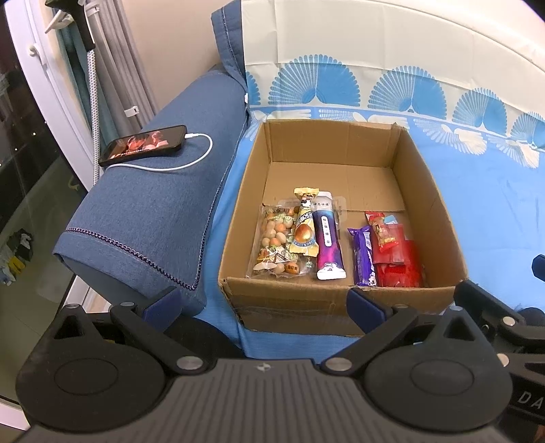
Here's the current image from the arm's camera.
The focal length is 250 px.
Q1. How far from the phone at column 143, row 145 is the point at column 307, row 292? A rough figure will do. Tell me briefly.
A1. My estimate is 349 millimeters.

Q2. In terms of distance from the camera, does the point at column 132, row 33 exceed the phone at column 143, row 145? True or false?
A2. true

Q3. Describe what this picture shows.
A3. A black gripper is in front of an open cardboard box holding several colourful packets, on a blue patterned surface beside a padded arm with a phone plugged into a white cable.

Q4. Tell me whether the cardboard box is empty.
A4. No, the cardboard box has several colourful packets in it.

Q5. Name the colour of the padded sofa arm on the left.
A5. The padded sofa arm is blue.

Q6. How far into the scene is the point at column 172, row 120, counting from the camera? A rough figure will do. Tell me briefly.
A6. Looks like 460 millimeters.

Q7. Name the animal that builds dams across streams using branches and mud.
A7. The beaver builds dams from branches and mud.

